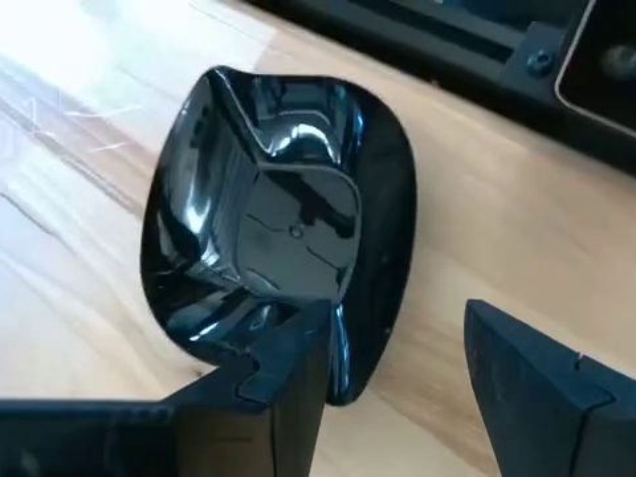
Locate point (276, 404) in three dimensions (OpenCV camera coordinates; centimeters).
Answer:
(-0.5, 2.2, 5.8)

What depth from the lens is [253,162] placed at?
0.491ft

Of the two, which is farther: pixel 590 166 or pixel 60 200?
pixel 60 200

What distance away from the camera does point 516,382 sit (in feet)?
0.24

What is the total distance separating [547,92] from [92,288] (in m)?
0.18

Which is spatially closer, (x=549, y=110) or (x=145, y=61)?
(x=549, y=110)

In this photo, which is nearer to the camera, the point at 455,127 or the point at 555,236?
the point at 555,236

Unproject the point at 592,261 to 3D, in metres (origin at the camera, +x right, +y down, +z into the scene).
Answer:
(0.074, 0.006, 0.109)

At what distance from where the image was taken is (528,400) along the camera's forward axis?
0.224 ft

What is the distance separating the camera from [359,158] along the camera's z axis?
0.446 ft

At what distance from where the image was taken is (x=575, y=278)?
4.30 inches

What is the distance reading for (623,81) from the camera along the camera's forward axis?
0.316 ft

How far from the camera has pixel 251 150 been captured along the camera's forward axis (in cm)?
15.0

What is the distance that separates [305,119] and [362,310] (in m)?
0.07

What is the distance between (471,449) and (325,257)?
6.8 cm

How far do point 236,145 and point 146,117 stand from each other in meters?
0.07

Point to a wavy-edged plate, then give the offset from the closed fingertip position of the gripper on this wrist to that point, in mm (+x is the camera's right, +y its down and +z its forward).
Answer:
(270, 227), offset (-36, -24, 36)

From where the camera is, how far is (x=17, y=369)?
7.10 inches
